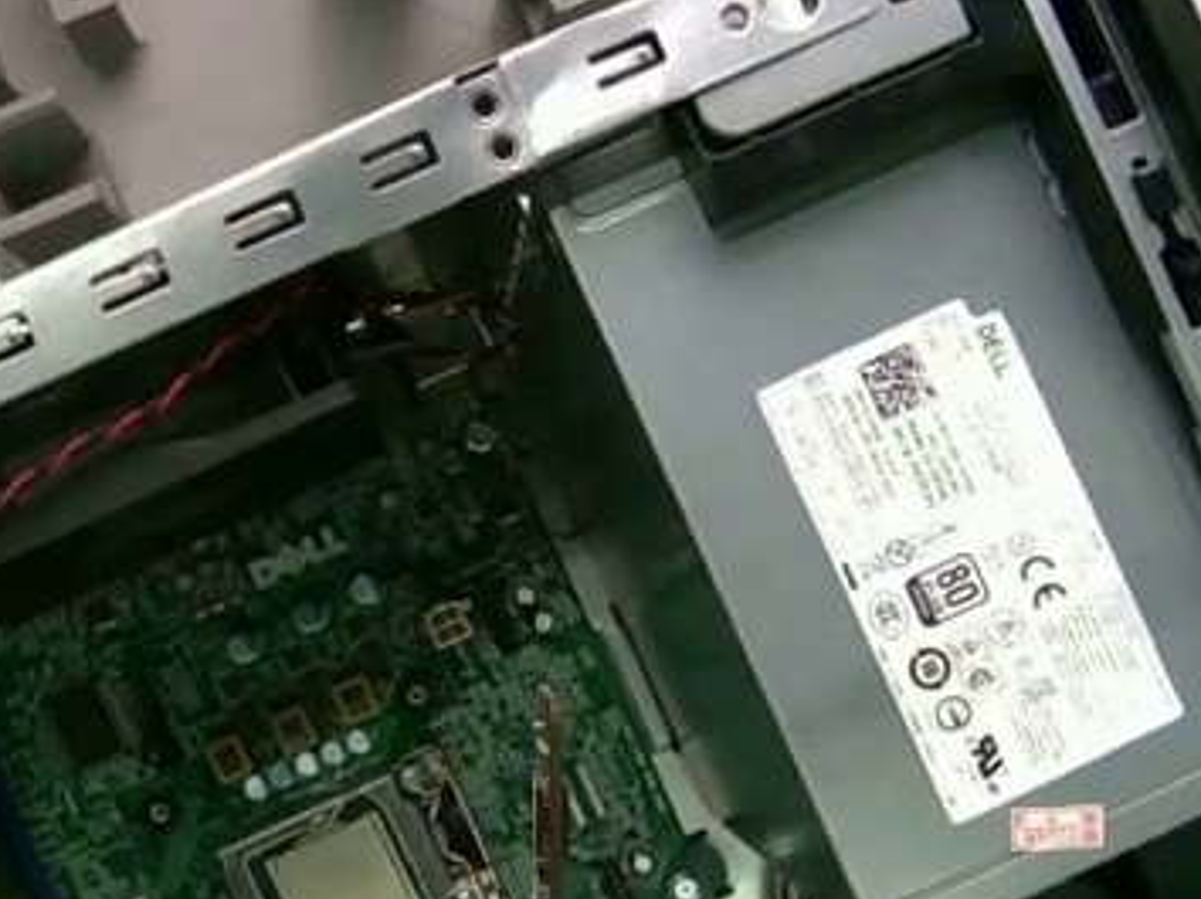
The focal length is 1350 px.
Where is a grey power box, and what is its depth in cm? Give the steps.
Location: (938, 564)
Opposite edges: (787, 220), (1050, 885)
Span in the image = √((1050 − 787)² + (885 − 220)²) = 715 px
Actual span ≈ 11.7 cm
Distance = focal length × actual span / span in the image = 1350 × 11.7 / 715 = 22.1 cm
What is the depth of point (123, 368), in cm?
20.6
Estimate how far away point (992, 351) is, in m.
0.217
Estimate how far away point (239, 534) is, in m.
0.357
